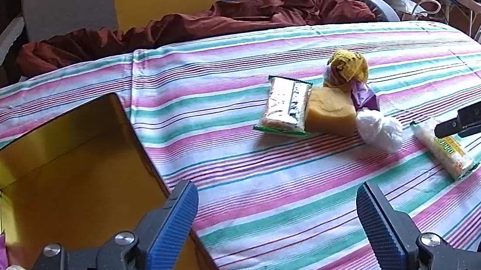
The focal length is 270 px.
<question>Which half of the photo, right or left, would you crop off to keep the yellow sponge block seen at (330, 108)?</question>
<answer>left</answer>
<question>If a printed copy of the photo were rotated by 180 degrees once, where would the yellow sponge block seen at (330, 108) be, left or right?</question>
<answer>left</answer>
